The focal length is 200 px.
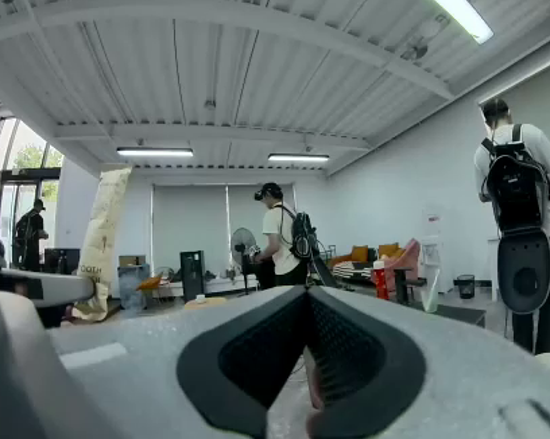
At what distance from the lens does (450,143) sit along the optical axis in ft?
7.423

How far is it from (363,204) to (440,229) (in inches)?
76.59

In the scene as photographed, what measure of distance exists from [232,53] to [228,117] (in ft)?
3.802

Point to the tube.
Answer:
[103,245]

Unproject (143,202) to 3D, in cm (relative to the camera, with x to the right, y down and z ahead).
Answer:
(-295.6, -30.1, 433.4)

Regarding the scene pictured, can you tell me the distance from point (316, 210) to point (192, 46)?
436.6cm

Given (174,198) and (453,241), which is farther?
(174,198)

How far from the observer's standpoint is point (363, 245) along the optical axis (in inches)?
172.89

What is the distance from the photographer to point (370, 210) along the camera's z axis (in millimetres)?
4100

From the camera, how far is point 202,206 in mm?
4646

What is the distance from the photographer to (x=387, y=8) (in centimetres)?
102.1

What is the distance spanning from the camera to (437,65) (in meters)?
1.577

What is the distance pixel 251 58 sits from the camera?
168.8 cm

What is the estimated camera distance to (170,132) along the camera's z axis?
9.010 feet

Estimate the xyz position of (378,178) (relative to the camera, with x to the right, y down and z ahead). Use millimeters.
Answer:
(2097, -810, 3775)

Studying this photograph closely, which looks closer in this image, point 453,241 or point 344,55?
point 344,55

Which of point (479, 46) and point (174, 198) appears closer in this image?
point (479, 46)

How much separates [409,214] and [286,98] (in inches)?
111.72
